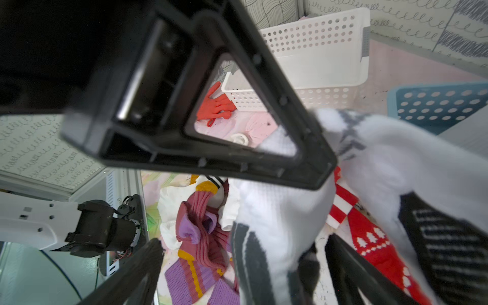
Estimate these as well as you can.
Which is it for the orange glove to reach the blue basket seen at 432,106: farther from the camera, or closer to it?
Closer.
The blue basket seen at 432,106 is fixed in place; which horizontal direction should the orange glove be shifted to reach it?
Right.
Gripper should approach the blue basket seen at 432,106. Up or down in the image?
Up.
